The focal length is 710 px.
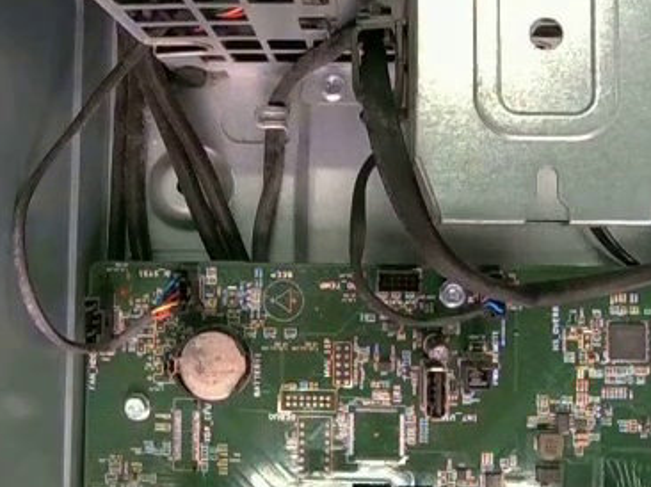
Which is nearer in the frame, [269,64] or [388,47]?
[388,47]

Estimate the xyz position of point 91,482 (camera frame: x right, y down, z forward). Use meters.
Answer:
(-0.071, 0.072, 0.217)

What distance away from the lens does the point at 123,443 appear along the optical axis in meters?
0.22

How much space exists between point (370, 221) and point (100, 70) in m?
0.10

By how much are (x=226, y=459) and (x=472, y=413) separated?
2.94 inches

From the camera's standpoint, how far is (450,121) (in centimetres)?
13.0

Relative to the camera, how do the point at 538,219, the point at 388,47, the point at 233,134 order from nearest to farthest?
the point at 538,219
the point at 388,47
the point at 233,134

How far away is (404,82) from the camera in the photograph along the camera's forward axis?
146 mm

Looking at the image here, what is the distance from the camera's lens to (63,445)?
21.0 centimetres

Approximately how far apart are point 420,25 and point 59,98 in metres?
0.12

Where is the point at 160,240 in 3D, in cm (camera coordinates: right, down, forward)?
(-5.4, -0.1, 23.4)

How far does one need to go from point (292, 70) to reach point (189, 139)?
39 mm

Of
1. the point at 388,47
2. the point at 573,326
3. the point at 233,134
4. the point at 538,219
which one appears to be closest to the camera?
the point at 538,219

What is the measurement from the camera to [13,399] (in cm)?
18.1

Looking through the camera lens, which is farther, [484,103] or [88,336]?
[88,336]

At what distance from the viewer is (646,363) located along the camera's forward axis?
0.678ft

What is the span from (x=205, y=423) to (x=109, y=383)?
32 mm

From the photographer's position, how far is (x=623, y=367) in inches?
8.16

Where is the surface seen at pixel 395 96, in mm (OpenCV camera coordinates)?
(15, -31, 149)

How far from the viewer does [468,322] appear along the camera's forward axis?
210 millimetres

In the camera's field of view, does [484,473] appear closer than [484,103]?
No

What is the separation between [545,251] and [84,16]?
159 mm

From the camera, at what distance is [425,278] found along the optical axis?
211mm
